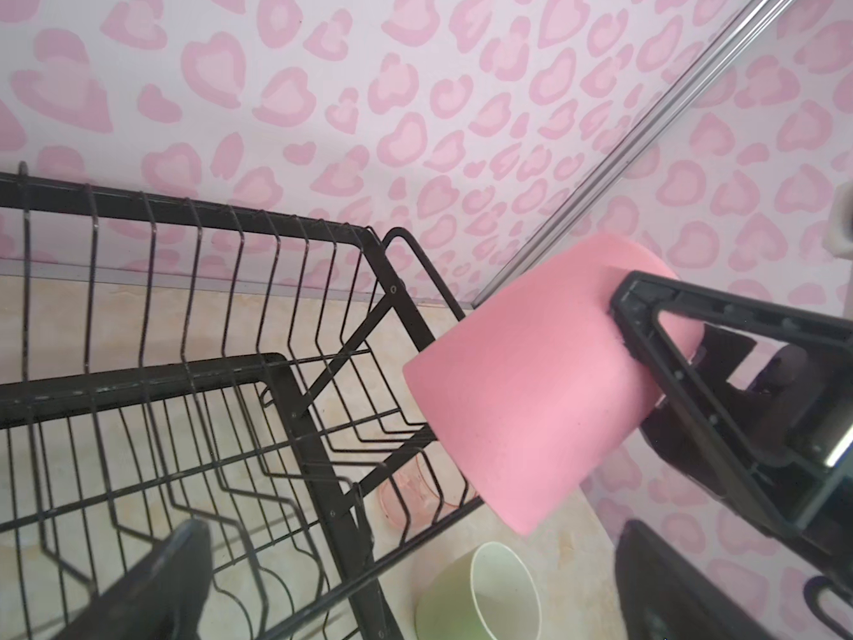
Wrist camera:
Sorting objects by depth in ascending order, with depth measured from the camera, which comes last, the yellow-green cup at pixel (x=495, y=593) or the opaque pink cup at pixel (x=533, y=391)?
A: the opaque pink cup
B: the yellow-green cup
B

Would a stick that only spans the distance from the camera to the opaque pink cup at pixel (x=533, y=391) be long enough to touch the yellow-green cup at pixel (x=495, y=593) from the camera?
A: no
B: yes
A

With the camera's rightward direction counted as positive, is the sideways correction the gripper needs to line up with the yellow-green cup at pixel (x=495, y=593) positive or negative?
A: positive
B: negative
A

